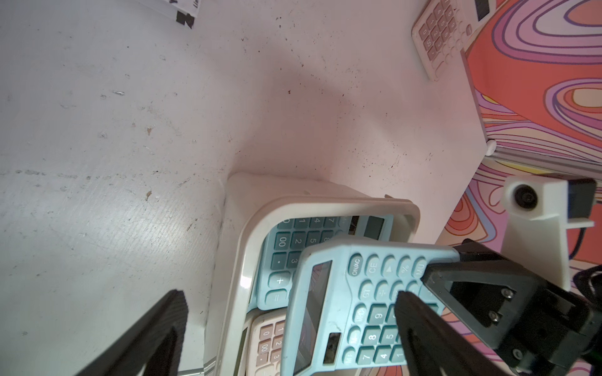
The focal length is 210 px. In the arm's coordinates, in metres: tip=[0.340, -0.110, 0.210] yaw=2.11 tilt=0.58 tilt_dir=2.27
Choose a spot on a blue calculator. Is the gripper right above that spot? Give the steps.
Blue calculator: at (295, 234)
Spot straight below the gripper: (258, 242)
Error right in the picture ≈ 0.054 m
Error up in the picture ≈ -0.038 m, ignoring height (the point only appears above the landing spot because of the viewpoint)
Picture right, in the arm's axes = (cos(yaw), sin(yaw)) = (cos(2.11), sin(2.11)) = (-0.513, 0.858)
Picture up, in the arm's axes = (-sin(yaw), cos(yaw)) = (-0.858, -0.513)
Move = error right × picture right + error up × picture up = 0.054 × (-0.513, 0.858) + (-0.038) × (-0.858, -0.513) = (0.005, 0.066) m
New position = tip + move = (0.340, -0.110) + (0.005, 0.066) = (0.345, -0.044) m
Distance to move = √(0.005² + 0.066²) = 0.066 m
Lined up (within 0.02 m)? 0.066 ≥ 0.02, so no
